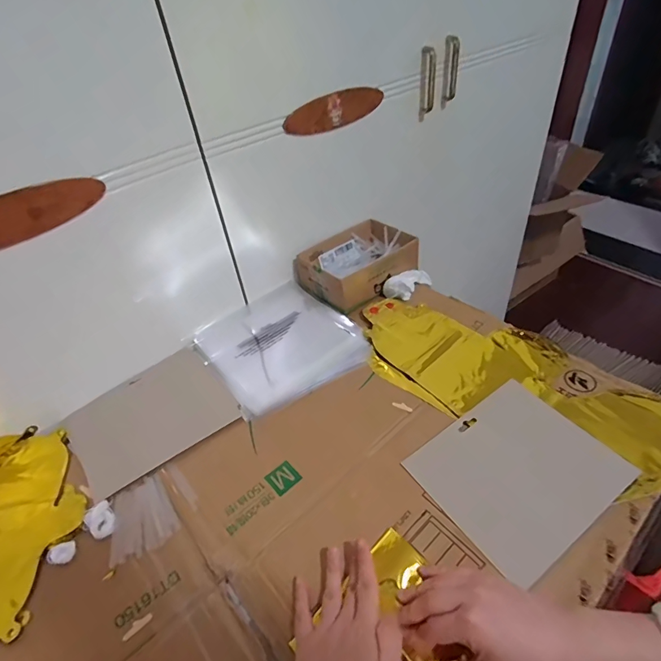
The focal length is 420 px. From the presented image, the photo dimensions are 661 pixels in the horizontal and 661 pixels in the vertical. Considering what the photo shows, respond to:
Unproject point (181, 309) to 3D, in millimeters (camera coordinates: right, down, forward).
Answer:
(-252, -35, 701)

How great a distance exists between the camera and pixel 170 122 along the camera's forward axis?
0.661 m

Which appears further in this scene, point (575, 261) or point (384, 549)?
point (575, 261)

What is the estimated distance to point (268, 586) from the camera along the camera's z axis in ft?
1.324

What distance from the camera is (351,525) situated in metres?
0.439

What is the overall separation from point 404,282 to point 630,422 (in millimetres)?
382

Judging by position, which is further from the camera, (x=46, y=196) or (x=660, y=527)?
(x=660, y=527)

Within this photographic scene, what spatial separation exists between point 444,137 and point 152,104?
0.814 metres

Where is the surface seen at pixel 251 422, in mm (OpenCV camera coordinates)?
(-104, 121, 547)

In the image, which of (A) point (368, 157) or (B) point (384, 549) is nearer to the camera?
(B) point (384, 549)

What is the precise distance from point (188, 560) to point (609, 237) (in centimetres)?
268.0

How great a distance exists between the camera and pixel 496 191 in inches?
49.58

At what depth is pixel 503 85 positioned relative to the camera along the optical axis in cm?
99.1

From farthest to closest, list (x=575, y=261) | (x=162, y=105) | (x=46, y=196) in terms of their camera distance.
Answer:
(x=575, y=261)
(x=162, y=105)
(x=46, y=196)

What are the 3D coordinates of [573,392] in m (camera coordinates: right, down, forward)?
(0.317, 0.081, 0.542)

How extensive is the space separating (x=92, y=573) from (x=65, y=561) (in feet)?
0.116

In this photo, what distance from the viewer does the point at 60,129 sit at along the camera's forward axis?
0.623 metres

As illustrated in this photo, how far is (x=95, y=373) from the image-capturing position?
0.634m

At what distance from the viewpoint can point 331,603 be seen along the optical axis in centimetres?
37.4

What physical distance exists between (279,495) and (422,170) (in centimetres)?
110.6

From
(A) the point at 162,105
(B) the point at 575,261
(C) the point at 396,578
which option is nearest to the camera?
(C) the point at 396,578

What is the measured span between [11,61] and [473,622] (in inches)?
33.27

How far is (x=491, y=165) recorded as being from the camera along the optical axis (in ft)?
3.910
